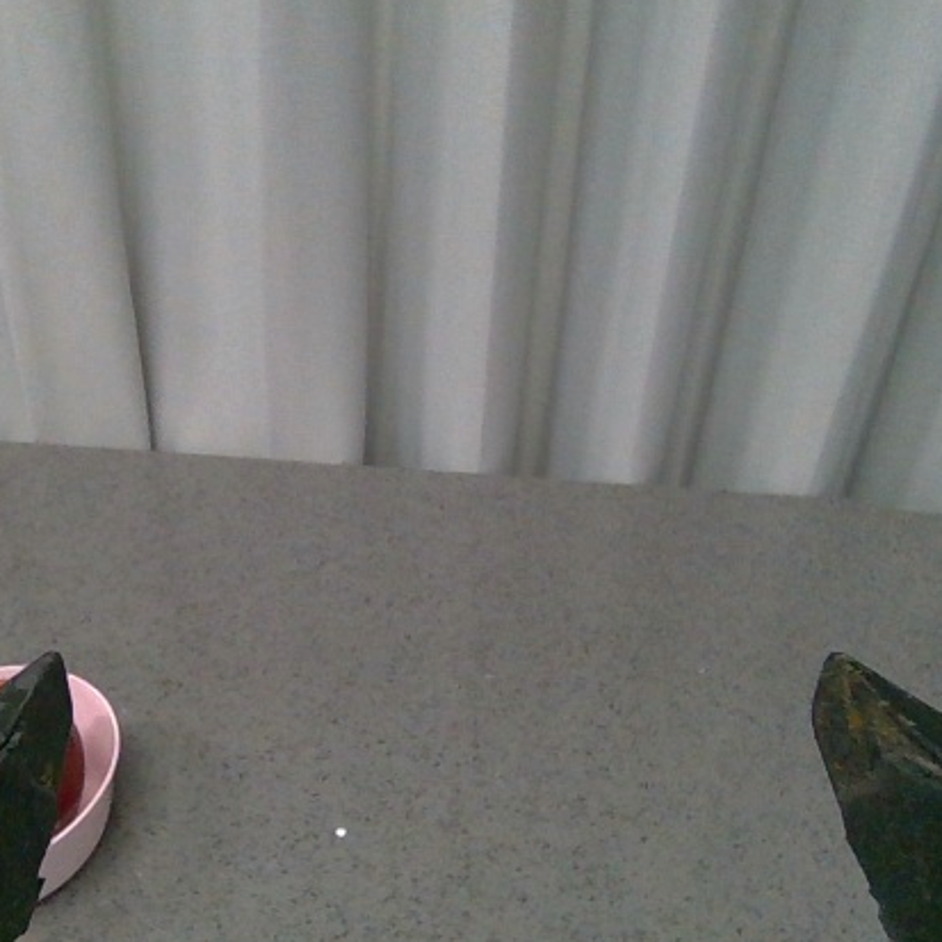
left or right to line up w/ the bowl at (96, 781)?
I'm going with left.
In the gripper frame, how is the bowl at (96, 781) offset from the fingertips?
Shift 12.5 cm to the left, 26.2 cm down and 21.3 cm forward.
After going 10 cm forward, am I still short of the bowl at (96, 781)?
Yes
